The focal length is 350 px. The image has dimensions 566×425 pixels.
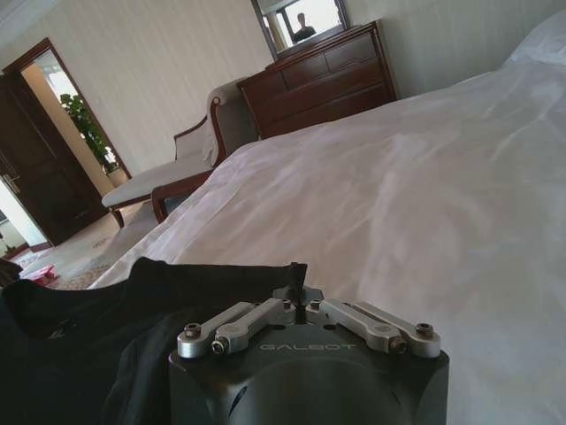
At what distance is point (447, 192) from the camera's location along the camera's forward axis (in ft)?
1.580

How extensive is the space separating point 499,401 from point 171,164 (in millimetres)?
3800

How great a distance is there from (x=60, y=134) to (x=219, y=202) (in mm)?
4696

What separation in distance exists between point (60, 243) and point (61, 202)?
540 mm

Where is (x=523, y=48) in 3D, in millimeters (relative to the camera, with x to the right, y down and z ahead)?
(757, -520, 1063)

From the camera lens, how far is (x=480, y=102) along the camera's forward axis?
0.790 metres

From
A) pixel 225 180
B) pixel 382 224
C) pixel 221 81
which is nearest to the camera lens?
pixel 382 224

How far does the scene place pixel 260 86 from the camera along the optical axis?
2.799m

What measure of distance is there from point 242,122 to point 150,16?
4.618 ft

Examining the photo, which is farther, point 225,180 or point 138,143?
point 138,143

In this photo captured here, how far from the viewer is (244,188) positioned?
905 mm

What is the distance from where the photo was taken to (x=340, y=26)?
109.54 inches

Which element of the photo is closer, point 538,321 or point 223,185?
point 538,321

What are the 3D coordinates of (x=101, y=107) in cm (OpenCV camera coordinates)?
(-206.7, -126.0, 399.9)

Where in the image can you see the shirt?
(133, 300)

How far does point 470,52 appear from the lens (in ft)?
8.668

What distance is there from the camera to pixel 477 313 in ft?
1.009

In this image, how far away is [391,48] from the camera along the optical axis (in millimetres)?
2796
